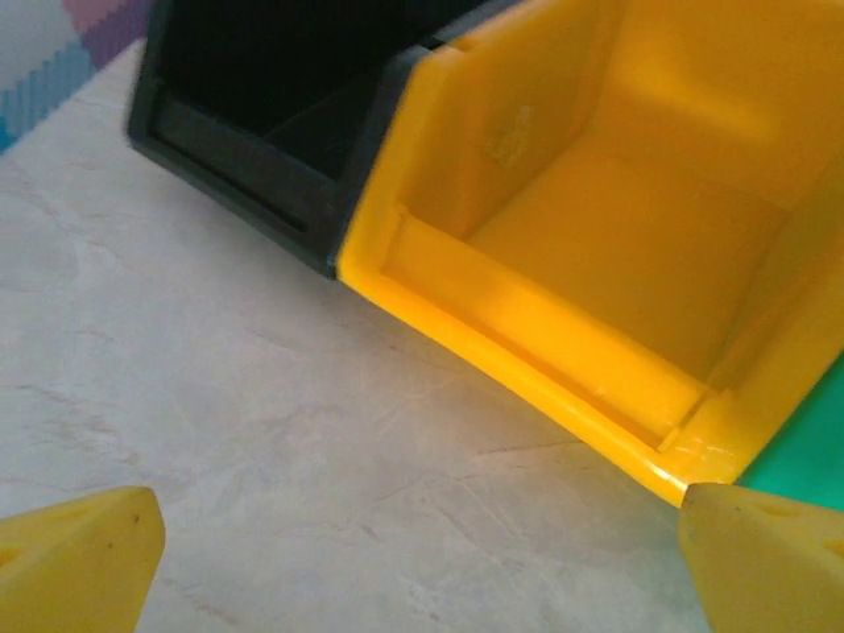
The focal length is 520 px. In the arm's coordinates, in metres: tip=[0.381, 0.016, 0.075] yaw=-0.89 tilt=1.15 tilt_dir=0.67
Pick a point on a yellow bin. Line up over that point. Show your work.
Yellow bin: pixel (620, 224)
Spot straight below the gripper: (410, 589)
Offset right in the picture ≈ 0.088 m
Offset up in the picture ≈ 0.136 m
Picture right, in the arm's axes = (cos(yaw), sin(yaw)) = (cos(-0.89), sin(-0.89)) = (0.629, -0.777)
Picture up, in the arm's axes = (-sin(yaw), cos(yaw)) = (0.777, 0.629)
Move = offset right × picture right + offset up × picture up = 0.088 × (0.629, -0.777) + 0.136 × (0.777, 0.629) = (0.161, 0.017) m
New position = tip + move = (0.381, 0.016) + (0.161, 0.017) = (0.542, 0.033) m
Distance to move = √(0.161² + 0.017²) = 0.162 m
Lined up to begin with (within 0.02 m)? 0.162 ≥ 0.02, so no
